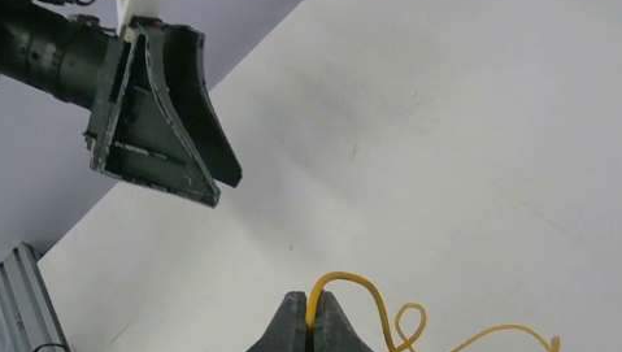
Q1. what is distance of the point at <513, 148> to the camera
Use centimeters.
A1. 51cm

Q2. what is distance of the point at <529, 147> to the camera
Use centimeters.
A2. 51cm

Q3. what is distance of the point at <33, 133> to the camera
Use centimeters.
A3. 73cm

